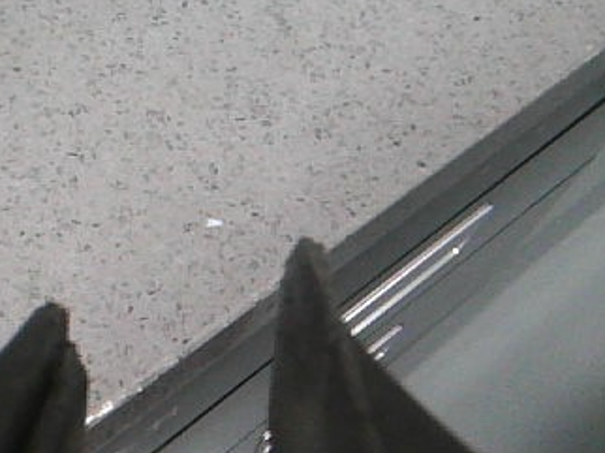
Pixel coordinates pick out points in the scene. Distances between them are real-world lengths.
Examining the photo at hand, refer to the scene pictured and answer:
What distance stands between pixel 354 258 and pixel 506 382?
920 mm

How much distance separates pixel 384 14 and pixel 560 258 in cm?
99.8

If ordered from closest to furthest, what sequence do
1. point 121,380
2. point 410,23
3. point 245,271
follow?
1. point 121,380
2. point 245,271
3. point 410,23

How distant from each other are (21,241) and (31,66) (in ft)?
0.233

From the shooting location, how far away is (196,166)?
322 mm

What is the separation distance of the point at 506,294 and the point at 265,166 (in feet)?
3.243

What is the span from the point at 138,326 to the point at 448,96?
145mm

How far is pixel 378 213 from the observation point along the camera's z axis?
0.326m

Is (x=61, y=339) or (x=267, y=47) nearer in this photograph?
(x=61, y=339)

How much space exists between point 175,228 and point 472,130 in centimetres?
11.6

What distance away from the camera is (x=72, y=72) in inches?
13.04

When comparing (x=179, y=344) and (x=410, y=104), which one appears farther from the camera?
(x=410, y=104)

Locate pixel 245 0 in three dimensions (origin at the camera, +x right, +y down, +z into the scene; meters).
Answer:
(-0.022, -0.089, 0.357)

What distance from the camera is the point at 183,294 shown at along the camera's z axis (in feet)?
0.988

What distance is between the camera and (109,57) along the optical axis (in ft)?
1.104

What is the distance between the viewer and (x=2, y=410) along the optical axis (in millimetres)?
88

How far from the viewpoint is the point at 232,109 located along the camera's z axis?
335mm

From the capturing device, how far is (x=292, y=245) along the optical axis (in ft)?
1.033

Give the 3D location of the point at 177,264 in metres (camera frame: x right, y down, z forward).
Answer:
(-0.041, 0.013, 0.305)

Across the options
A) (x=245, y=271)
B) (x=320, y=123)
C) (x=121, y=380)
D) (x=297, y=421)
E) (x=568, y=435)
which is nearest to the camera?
(x=297, y=421)

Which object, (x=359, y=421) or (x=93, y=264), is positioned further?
(x=93, y=264)

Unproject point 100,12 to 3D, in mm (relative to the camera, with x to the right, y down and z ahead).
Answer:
(-77, -82, 345)

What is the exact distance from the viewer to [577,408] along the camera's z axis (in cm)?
122.1
